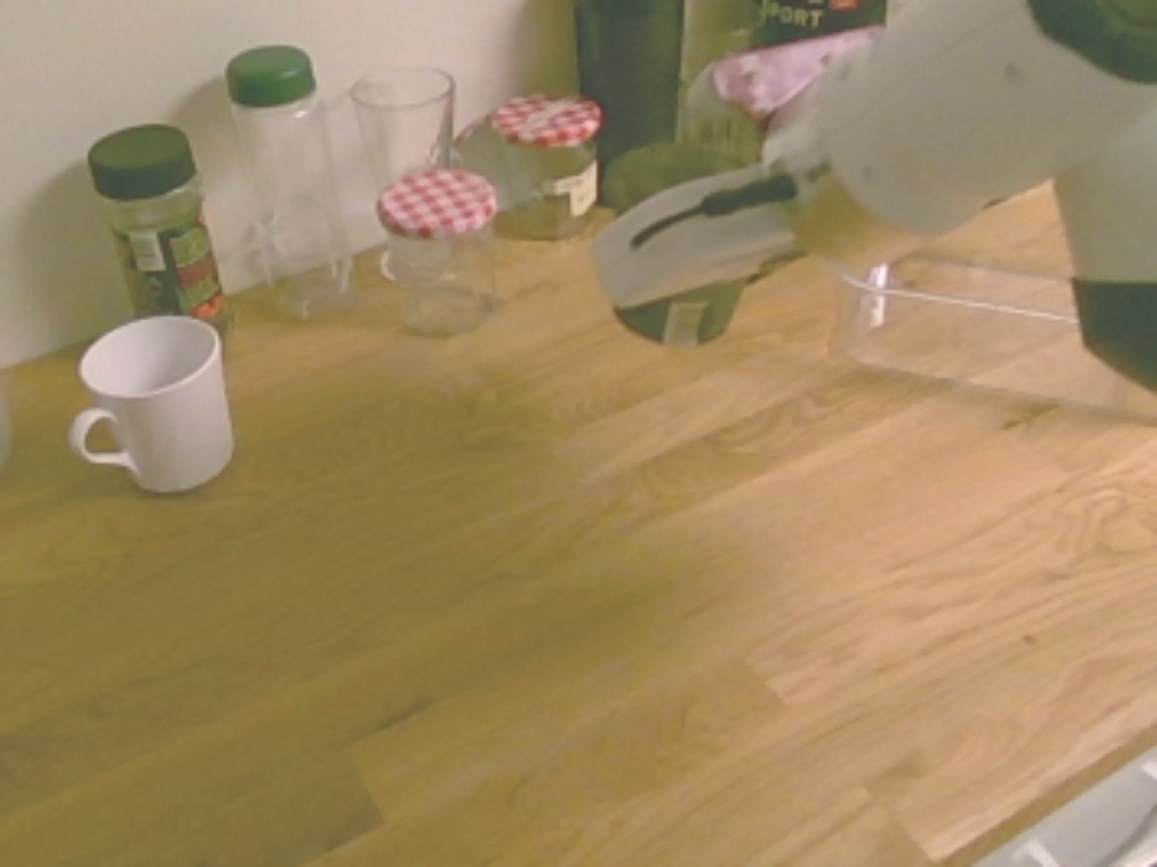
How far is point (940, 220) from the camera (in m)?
0.519
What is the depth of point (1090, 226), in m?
0.508
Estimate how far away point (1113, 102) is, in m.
0.428
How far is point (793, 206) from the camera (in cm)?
55.2
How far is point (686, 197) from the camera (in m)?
0.552
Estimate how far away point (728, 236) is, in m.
0.553
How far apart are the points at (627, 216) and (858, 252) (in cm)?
10.2
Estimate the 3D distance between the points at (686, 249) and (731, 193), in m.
0.031
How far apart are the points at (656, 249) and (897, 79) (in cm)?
12.9
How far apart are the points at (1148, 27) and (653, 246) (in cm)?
21.4
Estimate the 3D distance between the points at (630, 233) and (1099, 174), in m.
0.193
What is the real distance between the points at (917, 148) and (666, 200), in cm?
11.4
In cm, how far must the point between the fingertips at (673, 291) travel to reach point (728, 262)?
14.7
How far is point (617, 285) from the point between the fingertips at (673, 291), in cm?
15.5
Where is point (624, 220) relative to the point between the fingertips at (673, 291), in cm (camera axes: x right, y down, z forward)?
-4.0, -2.0, -16.4
